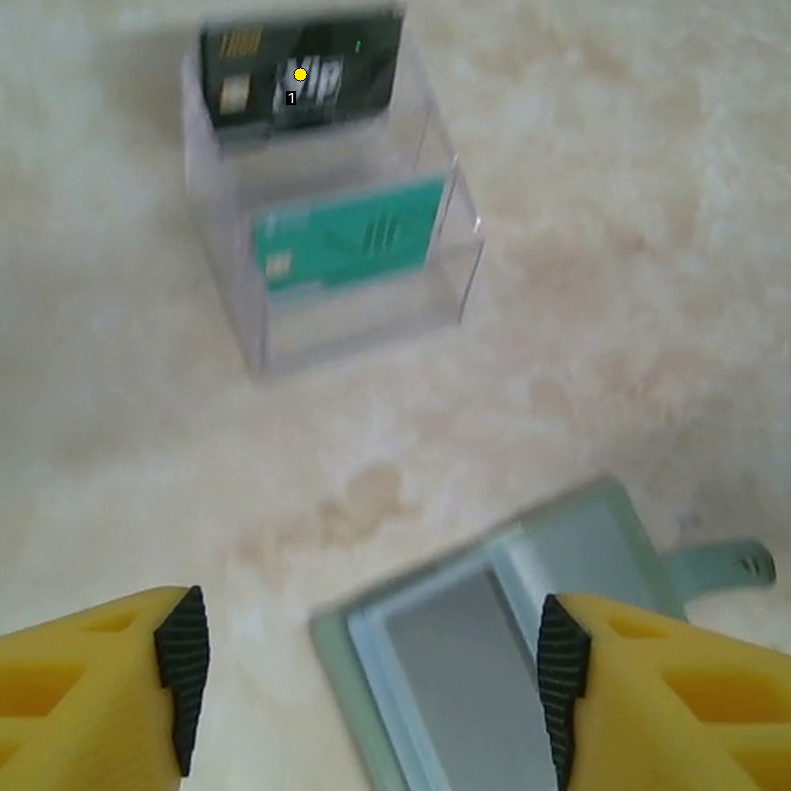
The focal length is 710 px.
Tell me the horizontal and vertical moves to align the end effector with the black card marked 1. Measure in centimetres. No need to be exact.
left: 3 cm; up: 5 cm
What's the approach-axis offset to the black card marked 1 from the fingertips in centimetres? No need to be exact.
24 cm
